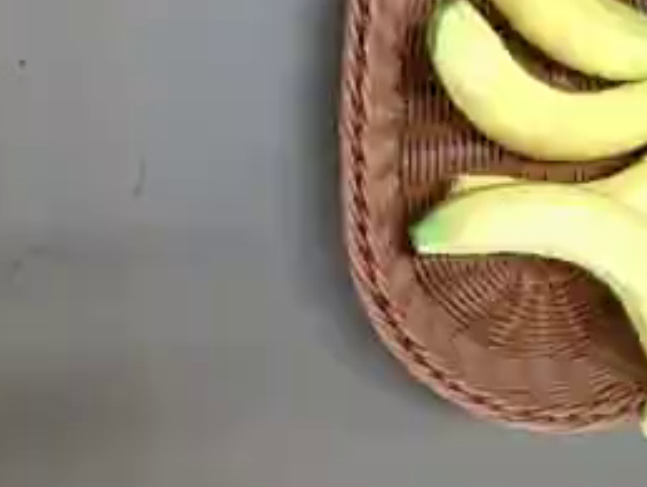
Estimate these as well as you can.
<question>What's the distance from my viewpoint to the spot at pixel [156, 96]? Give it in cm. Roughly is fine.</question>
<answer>About 57 centimeters</answer>
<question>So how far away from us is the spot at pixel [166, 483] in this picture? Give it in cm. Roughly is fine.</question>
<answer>About 60 centimeters</answer>
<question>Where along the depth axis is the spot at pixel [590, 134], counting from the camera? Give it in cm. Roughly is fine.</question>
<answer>About 56 centimeters</answer>
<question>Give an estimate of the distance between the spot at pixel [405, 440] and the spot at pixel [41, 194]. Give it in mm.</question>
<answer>About 269 millimeters</answer>
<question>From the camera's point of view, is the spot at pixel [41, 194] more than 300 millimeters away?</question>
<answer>Yes</answer>
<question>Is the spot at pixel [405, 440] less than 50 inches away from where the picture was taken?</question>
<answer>Yes</answer>
